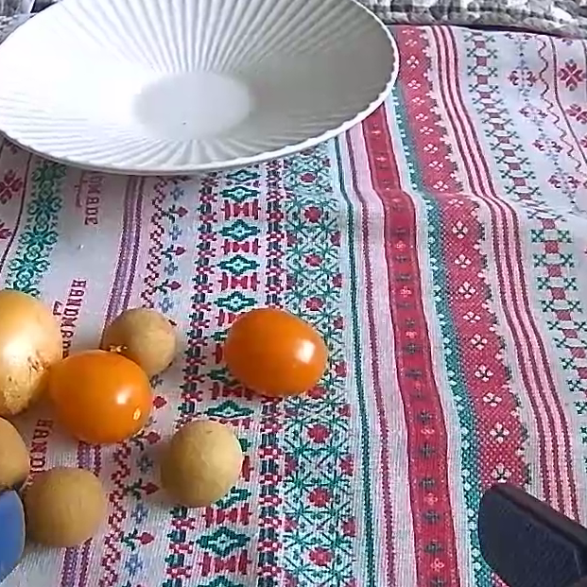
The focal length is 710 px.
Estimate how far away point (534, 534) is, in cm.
11.3
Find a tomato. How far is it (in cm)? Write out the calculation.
Pixel: (276, 350)
Opposite edges: (227, 331), (321, 378)
Size in the image = sqrt((321 - 227)^2 + (378 - 331)^2) = 105 px
Actual size ≈ 3.6 cm
Distance = focal length * actual size / size in the image = 710 * 3.6 / 105 = 24.3 cm
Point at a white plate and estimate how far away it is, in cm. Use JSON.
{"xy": [106, 64], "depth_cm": 36.8}
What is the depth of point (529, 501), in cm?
12.4
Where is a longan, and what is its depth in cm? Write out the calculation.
Pixel: (200, 461)
Opposite edges: (154, 469), (244, 458)
Size in the image = sqrt((244 - 154)^2 + (469 - 458)^2) = 91 px
Actual size ≈ 2.9 cm
Distance = focal length * actual size / size in the image = 710 * 2.9 / 91 = 22.6 cm
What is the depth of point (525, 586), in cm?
11.5
